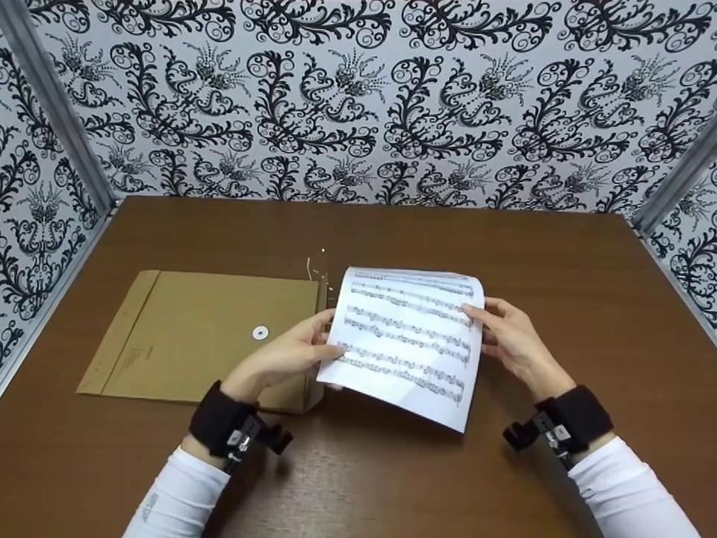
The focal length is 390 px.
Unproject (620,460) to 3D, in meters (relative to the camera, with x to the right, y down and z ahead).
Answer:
(0.269, 0.197, 0.429)

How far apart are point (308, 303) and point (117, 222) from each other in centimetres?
46.1

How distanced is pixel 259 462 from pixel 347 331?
20.2cm

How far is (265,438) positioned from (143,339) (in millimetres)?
292

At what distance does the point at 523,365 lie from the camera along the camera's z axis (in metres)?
0.505

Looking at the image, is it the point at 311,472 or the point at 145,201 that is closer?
the point at 311,472

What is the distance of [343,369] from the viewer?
0.483 m

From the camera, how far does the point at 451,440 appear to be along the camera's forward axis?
54.1 cm

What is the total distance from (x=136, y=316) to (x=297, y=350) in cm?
35.0

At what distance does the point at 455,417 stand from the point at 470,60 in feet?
1.760

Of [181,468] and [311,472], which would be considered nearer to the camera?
[181,468]

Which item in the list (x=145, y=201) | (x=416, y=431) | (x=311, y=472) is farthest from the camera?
(x=145, y=201)

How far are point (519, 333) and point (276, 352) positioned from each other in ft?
1.020

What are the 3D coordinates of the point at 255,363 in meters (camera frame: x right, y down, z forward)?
(-0.115, 0.104, 0.423)

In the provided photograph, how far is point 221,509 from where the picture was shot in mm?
464

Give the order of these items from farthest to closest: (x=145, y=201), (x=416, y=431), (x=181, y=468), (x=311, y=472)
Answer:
(x=145, y=201) > (x=416, y=431) > (x=311, y=472) > (x=181, y=468)

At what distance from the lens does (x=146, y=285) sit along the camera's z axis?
2.174 feet

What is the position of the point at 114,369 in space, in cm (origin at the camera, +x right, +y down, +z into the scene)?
(-36.7, 15.1, 55.7)

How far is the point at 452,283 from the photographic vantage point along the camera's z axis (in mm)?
610

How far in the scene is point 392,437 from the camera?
54.2 centimetres

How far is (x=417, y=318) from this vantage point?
544 mm

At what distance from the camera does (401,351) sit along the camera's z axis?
1.698ft
